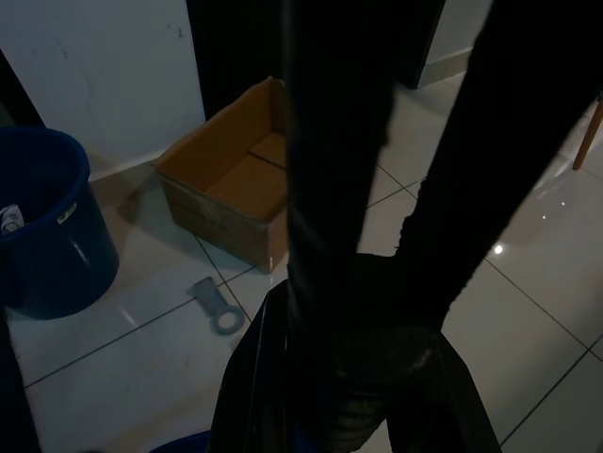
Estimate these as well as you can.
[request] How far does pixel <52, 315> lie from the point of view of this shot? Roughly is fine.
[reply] Pixel <52, 315> sits about 79 centimeters away.
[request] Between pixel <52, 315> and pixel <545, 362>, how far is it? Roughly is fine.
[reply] approx 106 centimeters
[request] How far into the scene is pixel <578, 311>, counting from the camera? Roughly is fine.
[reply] That's 89 centimeters.
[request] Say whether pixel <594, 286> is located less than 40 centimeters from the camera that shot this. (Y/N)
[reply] N
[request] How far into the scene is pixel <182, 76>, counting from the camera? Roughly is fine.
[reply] Pixel <182, 76> sits about 87 centimeters away.
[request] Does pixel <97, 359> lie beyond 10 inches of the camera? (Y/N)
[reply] Y
